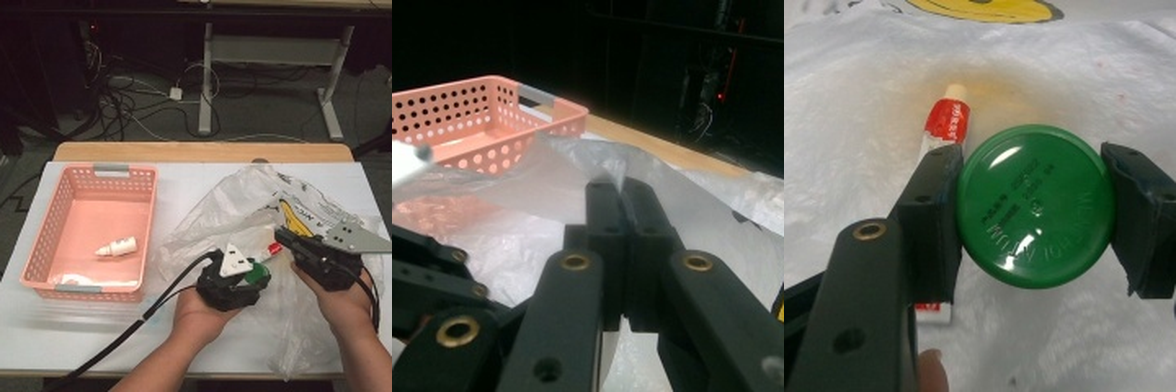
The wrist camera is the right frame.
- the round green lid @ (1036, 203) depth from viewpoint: 8.2 cm
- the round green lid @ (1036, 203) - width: 3.7 cm
